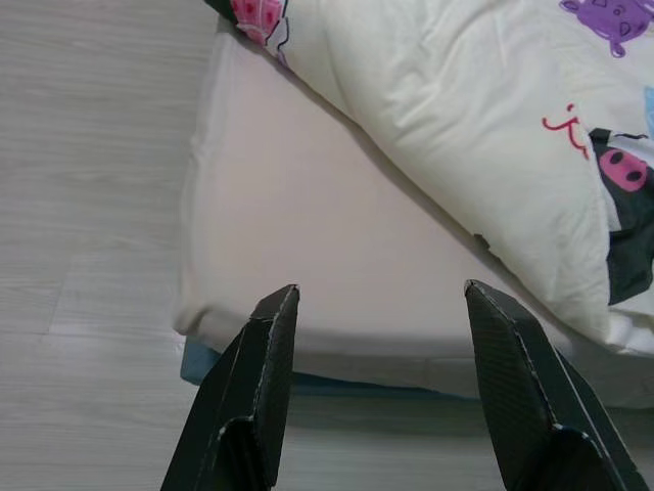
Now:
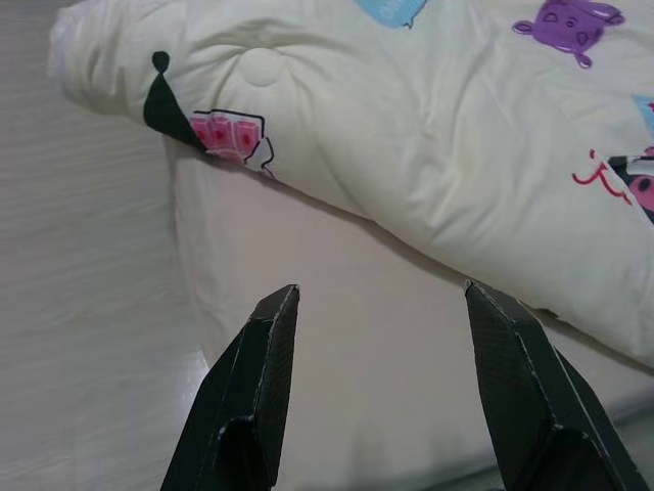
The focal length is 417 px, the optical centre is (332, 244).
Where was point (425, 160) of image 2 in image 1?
[412, 67]
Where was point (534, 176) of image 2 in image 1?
[507, 110]
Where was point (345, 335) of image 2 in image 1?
[297, 203]
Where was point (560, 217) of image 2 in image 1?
[516, 150]
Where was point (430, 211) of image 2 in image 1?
[402, 113]
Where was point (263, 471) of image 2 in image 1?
on the gripper
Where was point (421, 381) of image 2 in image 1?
[346, 259]
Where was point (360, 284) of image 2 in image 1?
[326, 170]
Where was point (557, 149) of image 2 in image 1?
[539, 96]
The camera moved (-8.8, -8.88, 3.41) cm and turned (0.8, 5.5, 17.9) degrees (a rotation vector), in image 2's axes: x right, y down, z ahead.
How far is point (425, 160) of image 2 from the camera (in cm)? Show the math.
Match in image 1: (412, 67)
Lens distortion: small
With the camera's turn undone = (412, 67) rotated by (-0.8, -5.5, -17.9) degrees = (315, 65)
Shift in x = 315 − 425 = -110 px
Pixels from centre = 315 − 332 = -17 px
Depth = (focal length × move right − pixels from centre × move ahead) / shift = (417 × (-8.8) − (-17) × 3.41) / (-110) = (-3669.6 − (-57.97)) / (-110) = -3611.63 / (-110) = 32.8 cm
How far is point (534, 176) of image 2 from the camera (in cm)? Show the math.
Match in image 1: (507, 110)
Lens distortion: small
With the camera's turn undone = (507, 110) rotated by (-0.8, -5.5, -17.9) degrees = (415, 81)
Shift in x = 415 − 534 = -119 px
Pixels from centre = 415 − 332 = 83 px
Depth = (focal length × move right − pixels from centre × move ahead) / shift = (417 × (-8.8) − 83 × 3.41) / (-119) = (-3669.6 − 283.03) / (-119) = -3952.63 / (-119) = 33.2 cm
